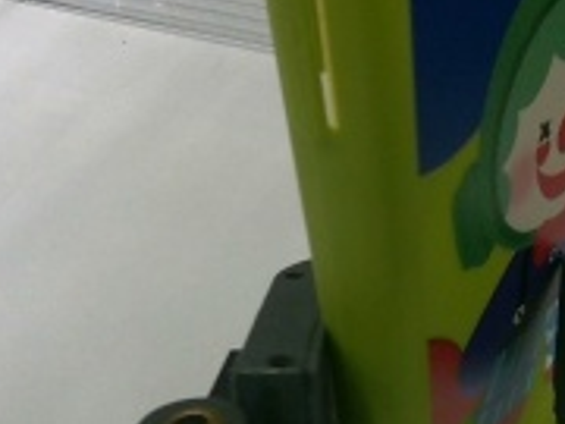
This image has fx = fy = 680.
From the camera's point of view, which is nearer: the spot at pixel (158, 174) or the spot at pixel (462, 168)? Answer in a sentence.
It's the spot at pixel (462, 168).

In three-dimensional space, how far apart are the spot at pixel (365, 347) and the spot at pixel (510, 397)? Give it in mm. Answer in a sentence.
They're about 32 millimeters apart.

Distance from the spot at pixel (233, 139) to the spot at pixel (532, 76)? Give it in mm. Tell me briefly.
Close to 181 millimeters.

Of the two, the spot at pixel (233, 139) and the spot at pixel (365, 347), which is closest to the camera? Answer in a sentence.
The spot at pixel (365, 347) is nearer.

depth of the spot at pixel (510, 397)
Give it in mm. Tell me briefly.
Estimated at 93 millimeters.

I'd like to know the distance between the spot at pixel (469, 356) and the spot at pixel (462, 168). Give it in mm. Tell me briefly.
approx 25 millimeters

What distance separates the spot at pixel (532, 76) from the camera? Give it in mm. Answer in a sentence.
It's 75 millimeters away.

